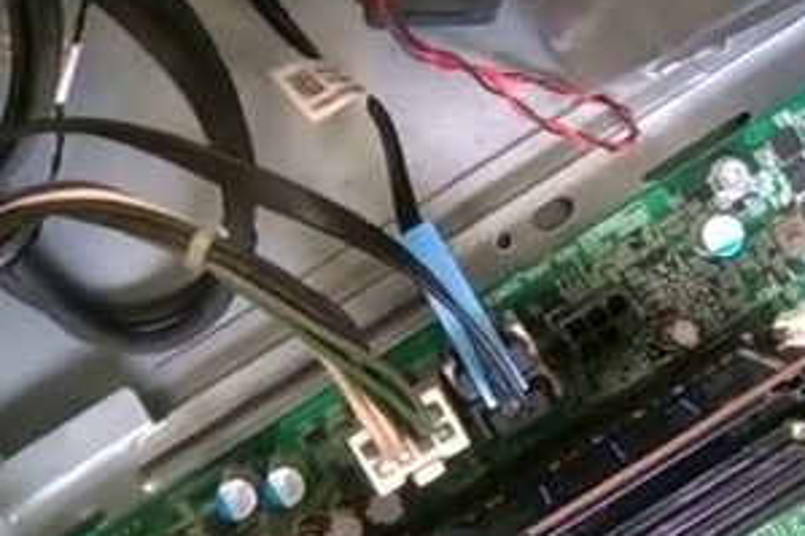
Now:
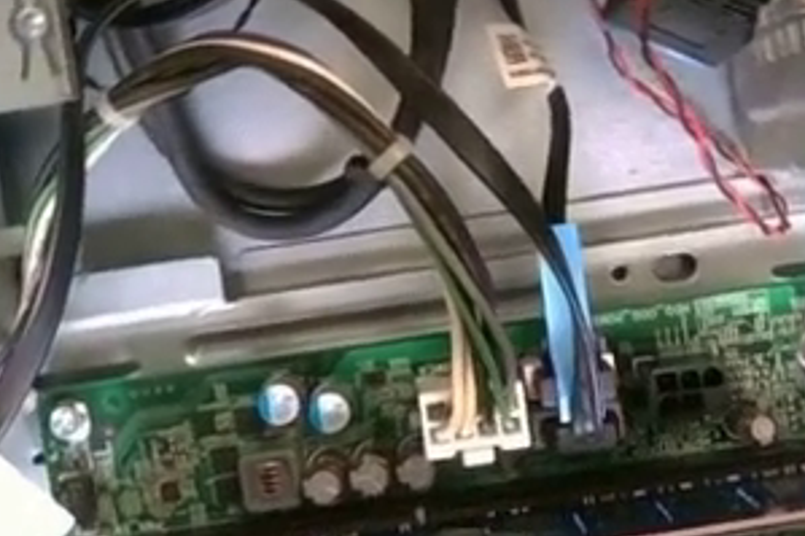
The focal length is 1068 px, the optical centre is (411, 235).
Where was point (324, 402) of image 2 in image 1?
[275, 479]
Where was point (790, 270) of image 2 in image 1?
[658, 172]
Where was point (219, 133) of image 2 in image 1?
[86, 269]
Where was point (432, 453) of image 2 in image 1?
[384, 488]
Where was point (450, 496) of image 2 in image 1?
[432, 514]
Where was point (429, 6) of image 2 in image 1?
[199, 87]
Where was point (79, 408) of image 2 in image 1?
out of view
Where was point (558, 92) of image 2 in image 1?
[373, 103]
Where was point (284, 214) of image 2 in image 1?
[173, 321]
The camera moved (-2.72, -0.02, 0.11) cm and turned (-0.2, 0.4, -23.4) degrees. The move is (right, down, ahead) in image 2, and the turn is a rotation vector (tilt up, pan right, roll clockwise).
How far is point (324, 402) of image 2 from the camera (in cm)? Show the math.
In image 1: (275, 479)
Lens distortion: small
Corrected for the turn = (275, 479) rotated by (0.2, -0.4, 23.4) degrees = (183, 400)
Parallax in x = 183 − 324 = -141 px
Pixels from centre = 183 − 411 = -228 px
Depth = (focal length × move right − pixels from centre × move ahead) / parallax = (1068 × (-2.72) − (-228) × 0.11) / (-141) = (-2904.96 − (-25.08)) / (-141) = -2879.88 / (-141) = 20.4 cm
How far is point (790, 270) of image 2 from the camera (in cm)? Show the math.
In image 1: (658, 172)
Lens distortion: small
Corrected for the turn = (658, 172) rotated by (0.2, -0.4, 23.4) degrees = (656, 270)
Parallax in x = 656 − 790 = -134 px
Pixels from centre = 656 − 411 = 245 px
Depth = (focal length × move right − pixels from centre × move ahead) / parallax = (1068 × (-2.72) − 245 × 0.11) / (-134) = (-2904.96 − 26.95) / (-134) = -2931.91 / (-134) = 21.9 cm
